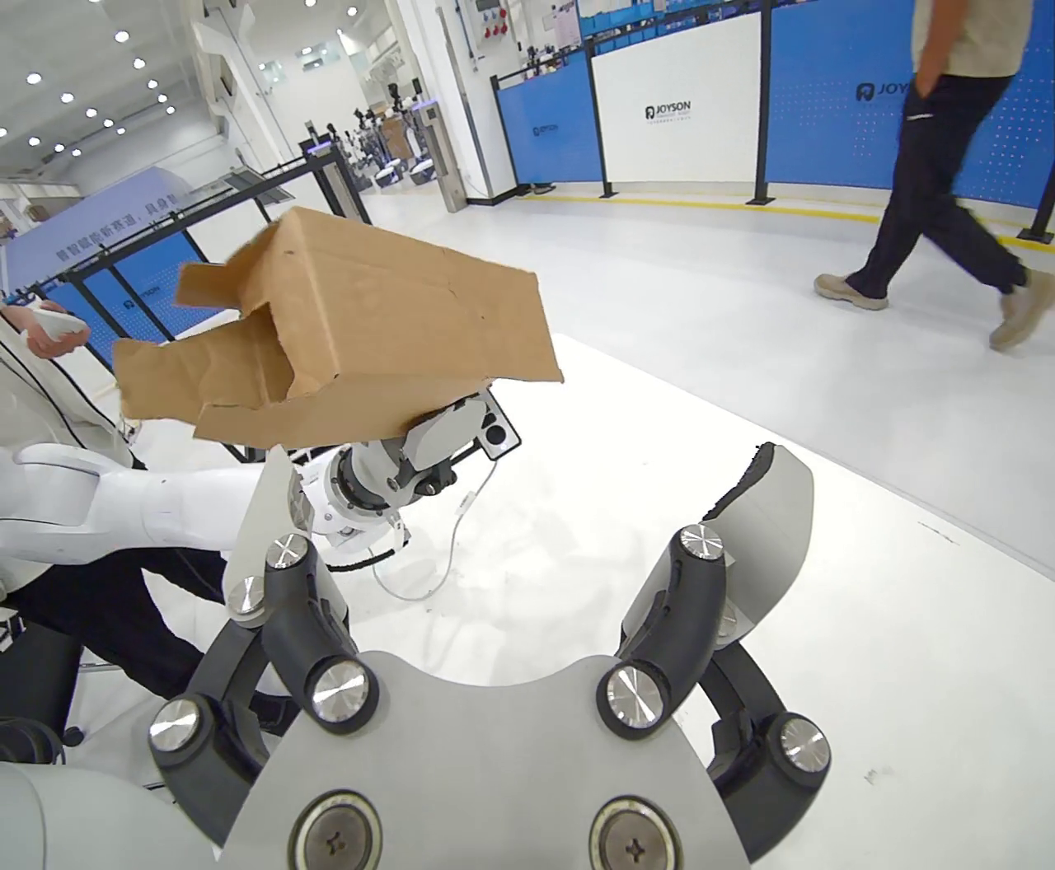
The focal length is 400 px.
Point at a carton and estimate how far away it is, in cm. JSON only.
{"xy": [371, 323], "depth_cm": 16.6}
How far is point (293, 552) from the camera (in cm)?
8.8
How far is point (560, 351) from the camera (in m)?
0.723
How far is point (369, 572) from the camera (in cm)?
50.1
